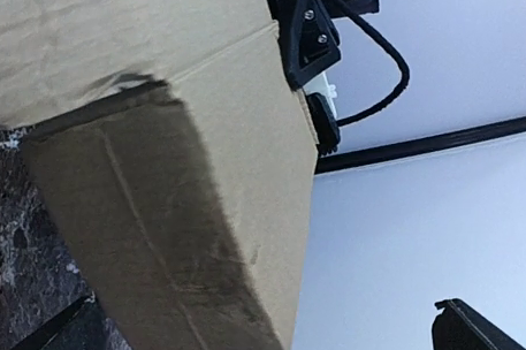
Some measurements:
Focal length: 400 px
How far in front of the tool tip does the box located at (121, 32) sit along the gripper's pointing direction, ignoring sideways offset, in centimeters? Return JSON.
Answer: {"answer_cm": 1.0}
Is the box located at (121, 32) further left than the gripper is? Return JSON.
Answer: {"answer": true}
